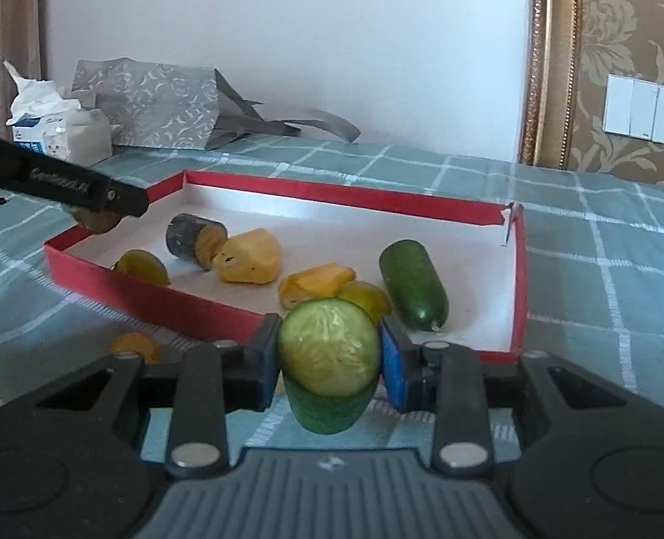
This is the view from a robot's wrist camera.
Question: delta depth the spot at pixel 600,137 vs the spot at pixel 542,234? (Unit: inches)
Answer: Roughly 8.0 inches.

Question: delta depth the spot at pixel 54,355 vs the cut green cucumber stub at 330,358? (Unit: inches)
Answer: Roughly 4.5 inches.

Question: delta depth the spot at pixel 65,0 vs the spot at pixel 580,115? (Unit: inches)
Answer: Roughly 13.5 inches.

Question: delta depth the spot at pixel 92,38 vs the bench at 650,315? (Unit: inches)
Answer: Roughly 27.1 inches.

